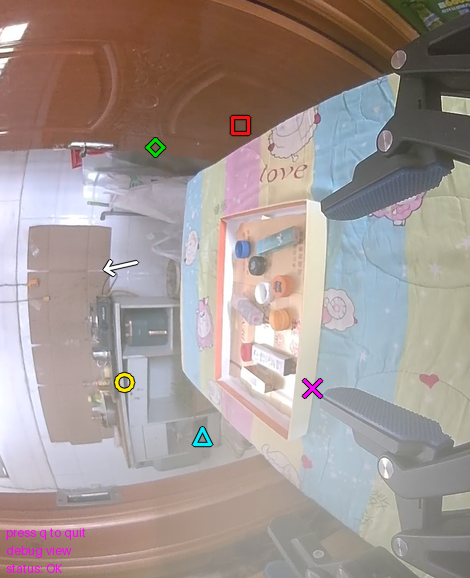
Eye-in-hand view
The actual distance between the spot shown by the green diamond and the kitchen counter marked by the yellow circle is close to 140 cm.
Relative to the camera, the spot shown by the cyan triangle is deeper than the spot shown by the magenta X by 179 cm.
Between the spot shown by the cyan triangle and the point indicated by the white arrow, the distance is 148 cm.
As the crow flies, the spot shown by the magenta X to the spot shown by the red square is 86 cm.
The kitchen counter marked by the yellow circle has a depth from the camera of 175 cm.
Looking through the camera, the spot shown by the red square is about 88 cm away.
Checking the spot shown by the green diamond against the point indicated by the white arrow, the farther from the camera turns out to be the point indicated by the white arrow.
